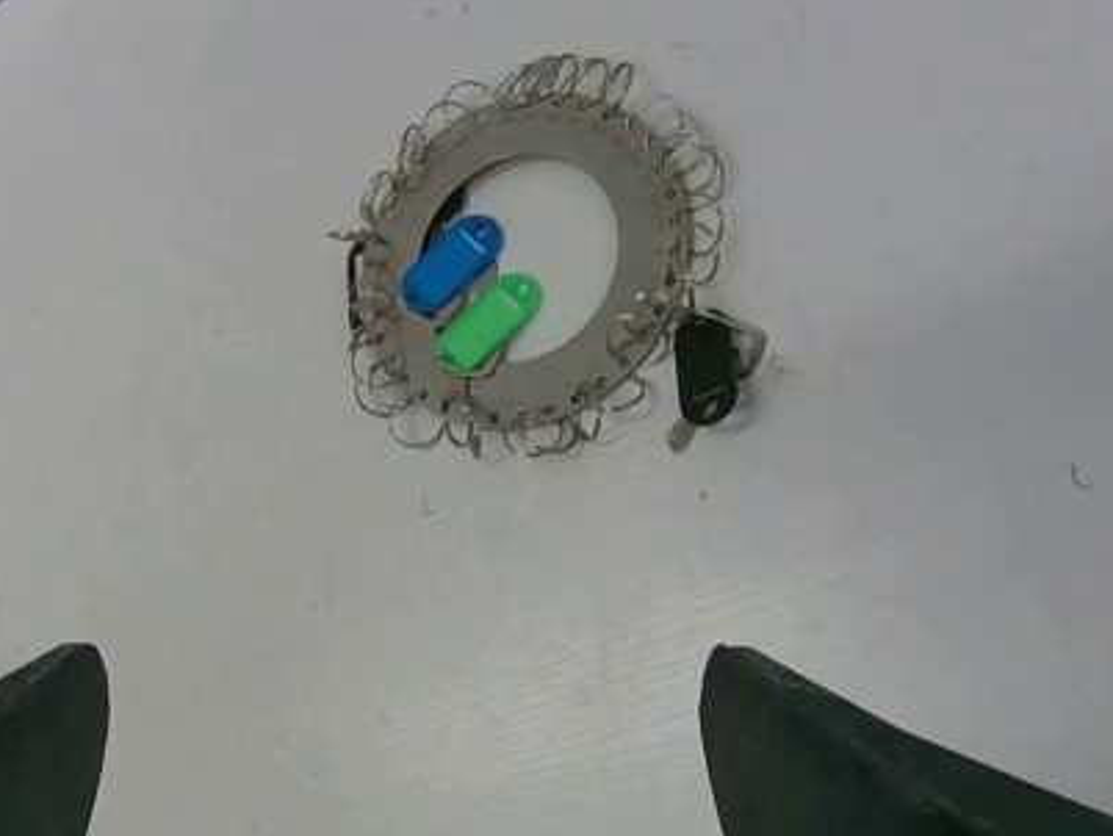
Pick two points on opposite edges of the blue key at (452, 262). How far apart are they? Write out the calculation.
True size ~ 4.8 cm
Edges: (409, 302), (497, 222)
Size in pixels = sqrt((497 - 409)**2 + (302 - 222)**2) = 119 px
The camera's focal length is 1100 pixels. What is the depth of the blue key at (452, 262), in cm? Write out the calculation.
Depth = focal length * true size / size in pixels = 1100 * 4.8 / 119 = 44.4 cm
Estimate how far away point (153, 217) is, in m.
0.54
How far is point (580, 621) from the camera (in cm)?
40.4
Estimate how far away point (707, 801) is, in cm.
37.1
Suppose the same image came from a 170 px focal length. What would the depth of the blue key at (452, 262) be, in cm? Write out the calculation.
Depth = focal length * true size / size in pixels = 170 * 4.8 / 119 = 6.9 cm
